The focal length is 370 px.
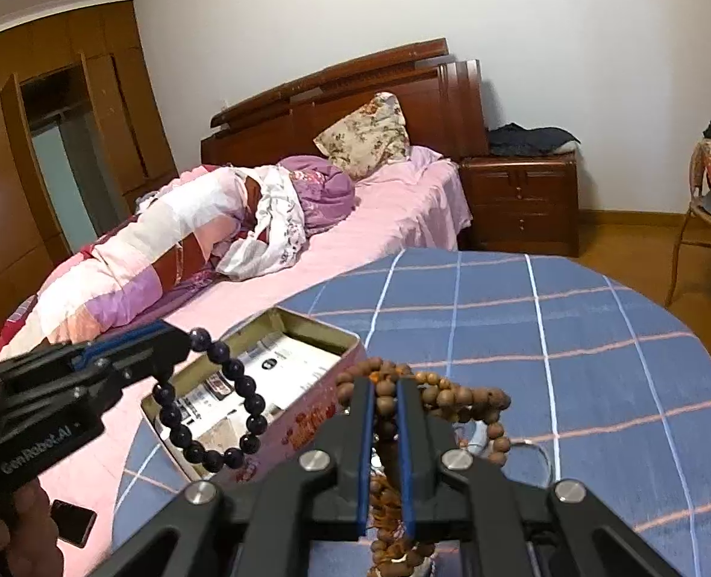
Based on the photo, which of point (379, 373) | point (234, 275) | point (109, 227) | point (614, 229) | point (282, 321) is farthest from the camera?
point (109, 227)

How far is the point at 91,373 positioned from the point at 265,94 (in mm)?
2398

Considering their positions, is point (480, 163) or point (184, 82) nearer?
point (480, 163)

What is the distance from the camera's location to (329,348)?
38.9 cm

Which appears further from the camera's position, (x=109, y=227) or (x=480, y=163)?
(x=109, y=227)

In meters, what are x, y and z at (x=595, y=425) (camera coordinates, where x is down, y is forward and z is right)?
(0.104, 0.223, 0.180)

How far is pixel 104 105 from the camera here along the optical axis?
226.1 cm

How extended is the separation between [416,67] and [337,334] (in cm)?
176.0

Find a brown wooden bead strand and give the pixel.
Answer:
(451, 396)

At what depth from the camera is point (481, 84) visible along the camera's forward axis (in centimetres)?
162.5

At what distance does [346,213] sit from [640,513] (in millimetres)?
1250

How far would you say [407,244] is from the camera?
1.151 metres

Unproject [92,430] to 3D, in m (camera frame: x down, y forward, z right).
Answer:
(0.051, 0.104, -0.098)

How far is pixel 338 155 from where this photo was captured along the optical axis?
1700 millimetres

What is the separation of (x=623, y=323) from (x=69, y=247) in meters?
2.927

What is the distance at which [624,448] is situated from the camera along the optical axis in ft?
0.638

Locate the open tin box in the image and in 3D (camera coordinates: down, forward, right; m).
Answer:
(270, 365), at (0.087, 0.406, -0.097)

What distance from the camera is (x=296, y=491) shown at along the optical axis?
0.226 ft

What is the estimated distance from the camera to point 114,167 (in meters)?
2.454
